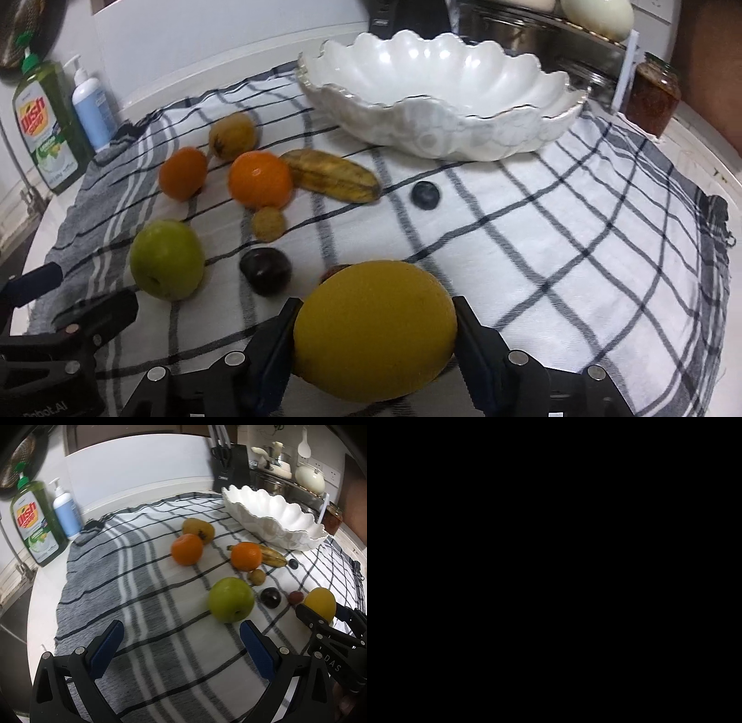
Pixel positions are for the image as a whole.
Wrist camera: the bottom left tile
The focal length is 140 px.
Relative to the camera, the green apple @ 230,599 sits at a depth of 12.2 cm.
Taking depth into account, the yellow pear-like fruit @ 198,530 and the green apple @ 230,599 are 13.6 cm apart.
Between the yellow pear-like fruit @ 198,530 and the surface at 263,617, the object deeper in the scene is the yellow pear-like fruit @ 198,530.
